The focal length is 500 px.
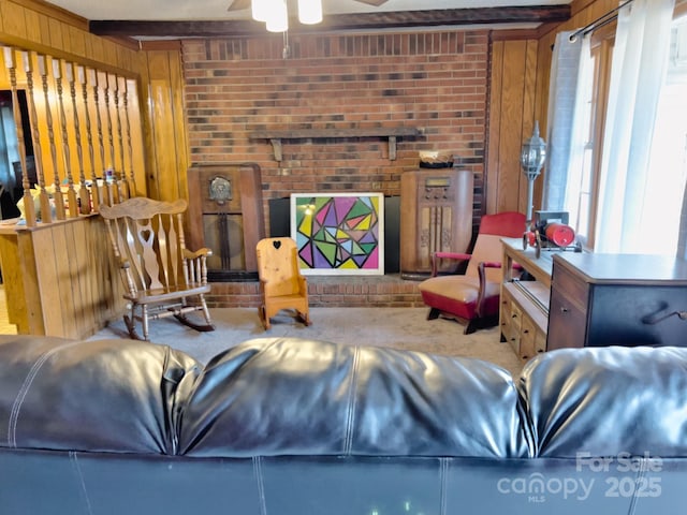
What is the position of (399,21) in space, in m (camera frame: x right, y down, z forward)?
(0.42, -1.75, 3.72)

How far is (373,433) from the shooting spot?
0.73 meters

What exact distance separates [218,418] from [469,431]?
370 mm

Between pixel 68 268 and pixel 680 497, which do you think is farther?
pixel 68 268

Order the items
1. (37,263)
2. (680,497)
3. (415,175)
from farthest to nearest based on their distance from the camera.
(415,175)
(37,263)
(680,497)

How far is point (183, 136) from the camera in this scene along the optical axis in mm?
4559

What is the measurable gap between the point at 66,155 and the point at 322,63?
7.10ft

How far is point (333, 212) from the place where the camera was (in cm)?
450

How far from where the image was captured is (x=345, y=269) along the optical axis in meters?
4.52

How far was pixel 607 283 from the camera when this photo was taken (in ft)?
5.47

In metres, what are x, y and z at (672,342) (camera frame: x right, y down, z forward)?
(1.10, 0.28, 1.67)

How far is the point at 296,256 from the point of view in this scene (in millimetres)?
3961

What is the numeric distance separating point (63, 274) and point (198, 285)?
0.88 m

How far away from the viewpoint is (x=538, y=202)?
4273 mm

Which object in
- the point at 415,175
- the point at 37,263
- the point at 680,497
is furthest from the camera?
the point at 415,175

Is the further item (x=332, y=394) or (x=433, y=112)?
(x=433, y=112)

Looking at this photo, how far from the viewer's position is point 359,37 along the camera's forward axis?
4.27m

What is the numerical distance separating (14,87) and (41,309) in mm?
1358

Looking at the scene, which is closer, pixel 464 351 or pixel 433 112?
pixel 464 351

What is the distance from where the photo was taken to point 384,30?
4.20 m

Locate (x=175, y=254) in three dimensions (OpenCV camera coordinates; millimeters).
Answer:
(-1363, -22, 4066)

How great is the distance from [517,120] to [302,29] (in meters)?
1.97

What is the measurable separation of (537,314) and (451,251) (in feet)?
5.15
